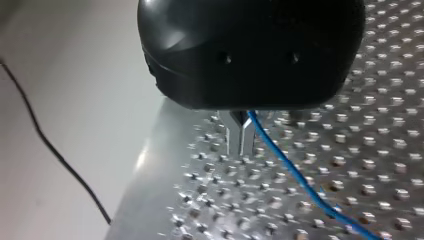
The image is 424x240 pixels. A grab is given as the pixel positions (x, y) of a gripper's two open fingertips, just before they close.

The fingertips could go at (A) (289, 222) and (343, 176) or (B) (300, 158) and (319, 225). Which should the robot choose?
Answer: A

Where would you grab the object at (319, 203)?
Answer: [[254, 145], [357, 206]]

